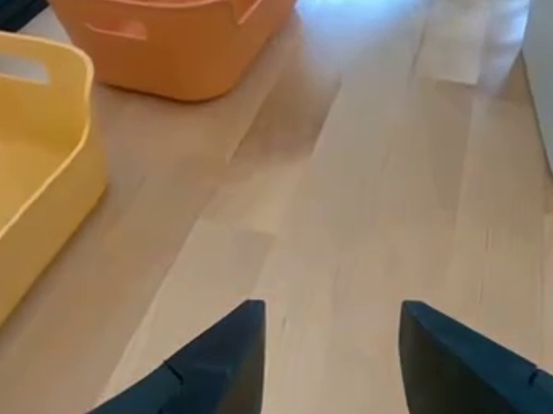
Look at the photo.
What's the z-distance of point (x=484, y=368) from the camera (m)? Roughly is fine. Point (x=484, y=368) sits about 0.07 metres away.
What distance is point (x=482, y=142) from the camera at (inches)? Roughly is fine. Roughly 13 inches from the viewpoint.
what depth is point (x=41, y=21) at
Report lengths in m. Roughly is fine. Approximately 0.47 metres.
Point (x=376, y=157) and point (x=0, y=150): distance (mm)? Approximately 241 millimetres.
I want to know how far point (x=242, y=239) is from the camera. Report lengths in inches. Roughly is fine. Roughly 11 inches from the viewpoint.
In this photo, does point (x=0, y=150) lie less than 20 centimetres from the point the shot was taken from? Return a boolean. false
